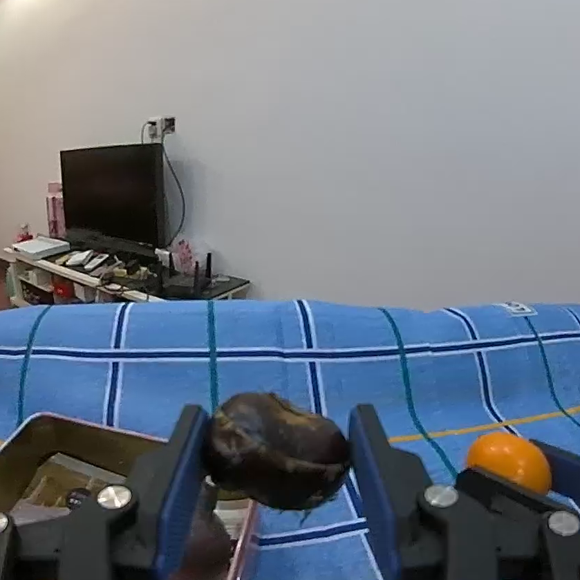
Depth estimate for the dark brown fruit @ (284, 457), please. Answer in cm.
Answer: about 10.0 cm
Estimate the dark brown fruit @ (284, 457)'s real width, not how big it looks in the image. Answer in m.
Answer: about 0.038 m
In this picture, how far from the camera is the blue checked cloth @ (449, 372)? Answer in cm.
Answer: about 33.9 cm
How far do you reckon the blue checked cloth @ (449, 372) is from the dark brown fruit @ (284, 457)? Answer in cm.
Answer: about 28.1 cm
